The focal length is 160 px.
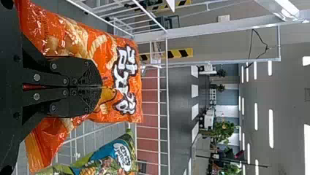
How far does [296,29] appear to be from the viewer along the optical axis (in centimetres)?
153.8

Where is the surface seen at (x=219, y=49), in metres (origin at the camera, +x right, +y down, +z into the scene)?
(0.750, -0.435, 1.853)

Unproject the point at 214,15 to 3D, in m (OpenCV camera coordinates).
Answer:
(0.687, -0.825, 1.818)

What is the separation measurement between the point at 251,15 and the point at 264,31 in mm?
215

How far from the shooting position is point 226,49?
1819mm

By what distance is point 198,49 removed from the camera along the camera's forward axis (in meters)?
1.948

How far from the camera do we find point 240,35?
5.710ft

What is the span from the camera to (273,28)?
1595 millimetres

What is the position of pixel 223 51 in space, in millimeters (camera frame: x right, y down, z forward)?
(801, -413, 1831)

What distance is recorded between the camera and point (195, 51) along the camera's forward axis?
196.7 cm

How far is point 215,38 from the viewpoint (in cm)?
184.7

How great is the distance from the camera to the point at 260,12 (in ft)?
5.417

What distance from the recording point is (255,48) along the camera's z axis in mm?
1691
